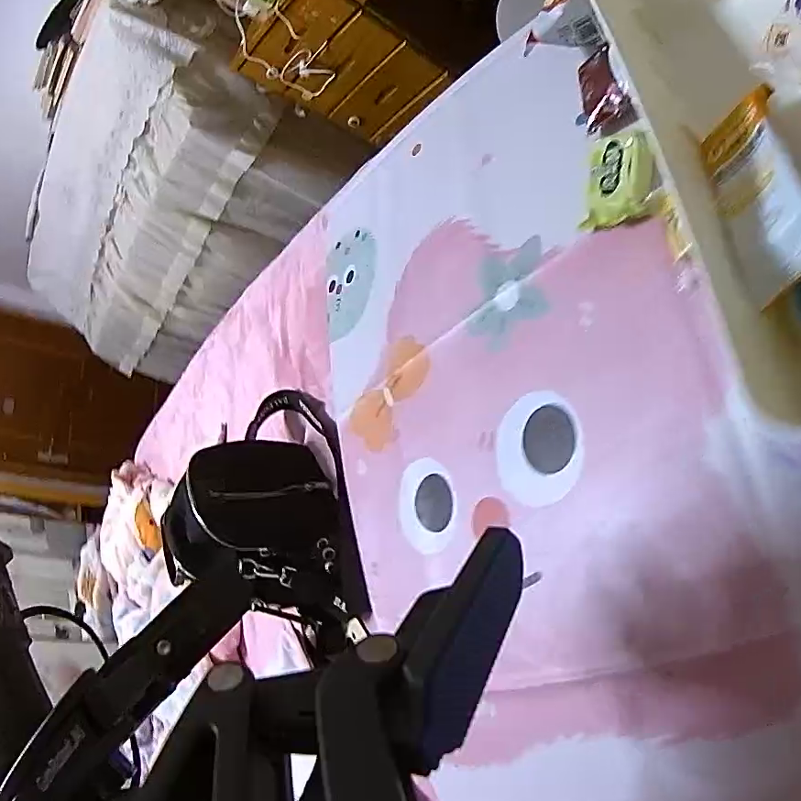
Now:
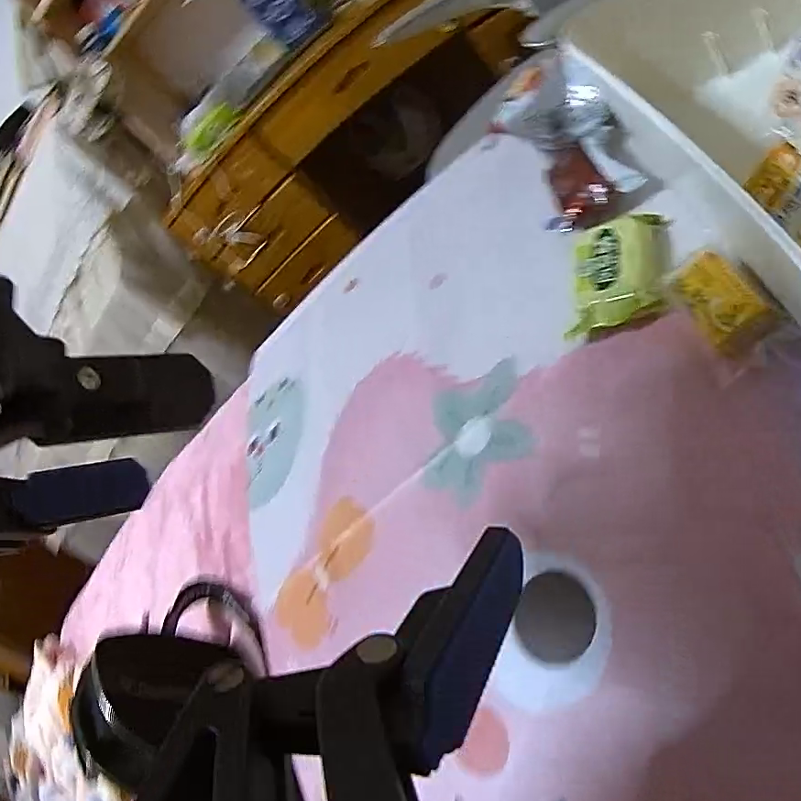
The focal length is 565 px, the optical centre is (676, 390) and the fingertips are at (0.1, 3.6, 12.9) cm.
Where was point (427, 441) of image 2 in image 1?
[473, 296]
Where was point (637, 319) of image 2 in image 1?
[630, 222]
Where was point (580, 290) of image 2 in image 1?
[591, 190]
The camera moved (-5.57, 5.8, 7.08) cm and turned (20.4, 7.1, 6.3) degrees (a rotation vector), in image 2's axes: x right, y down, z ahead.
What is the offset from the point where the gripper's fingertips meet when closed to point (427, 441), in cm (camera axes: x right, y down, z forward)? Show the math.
Match in image 1: (473, 296)
Lens distortion: too large to triangulate
Depth by eye ≈ 29.1 cm
Right of the camera ≈ -13.8 cm
Down from the camera ≈ 2.8 cm
Offset = (right, down, depth) − fingertips = (-13.8, 2.8, 29.1) − (0.1, 3.6, 12.9) = (-13.9, -0.8, 16.2) cm
Would the fingertips close on that exact spot? no
